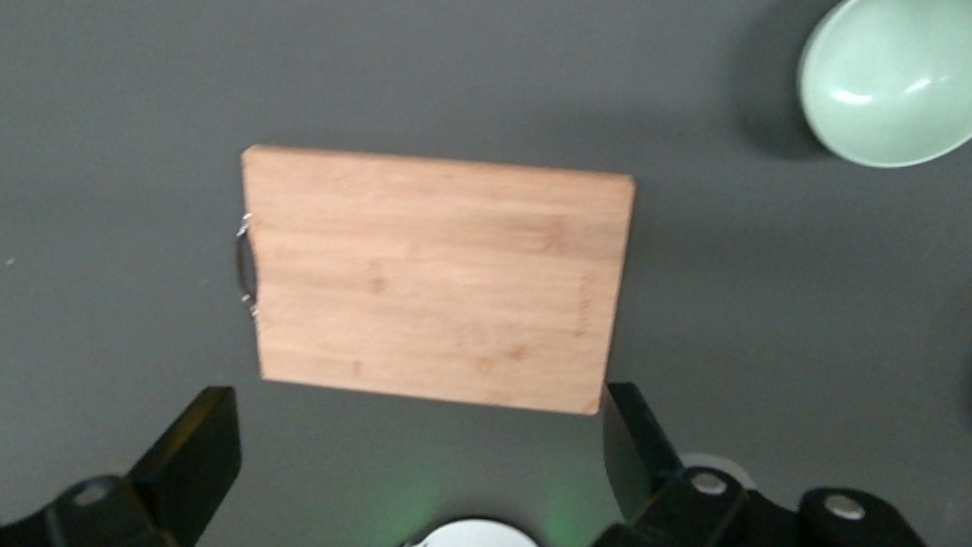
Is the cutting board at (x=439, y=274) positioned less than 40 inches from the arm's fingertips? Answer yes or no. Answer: yes
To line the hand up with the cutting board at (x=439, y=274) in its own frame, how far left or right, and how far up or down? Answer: left: 0.4 inches, down: 1.9 inches
